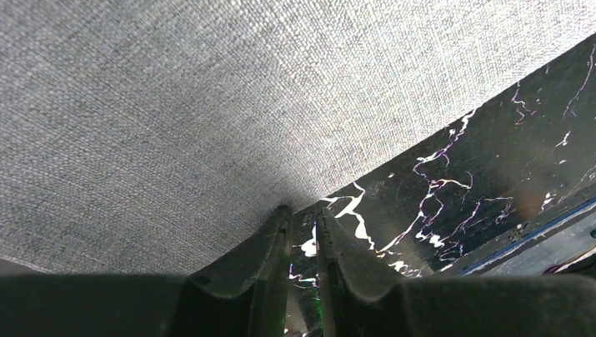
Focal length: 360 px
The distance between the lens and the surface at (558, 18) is 11.6 cm.
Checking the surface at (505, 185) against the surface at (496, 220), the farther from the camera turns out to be the surface at (496, 220).
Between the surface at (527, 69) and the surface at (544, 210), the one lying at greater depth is the surface at (544, 210).
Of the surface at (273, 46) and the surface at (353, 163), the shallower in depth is the surface at (273, 46).
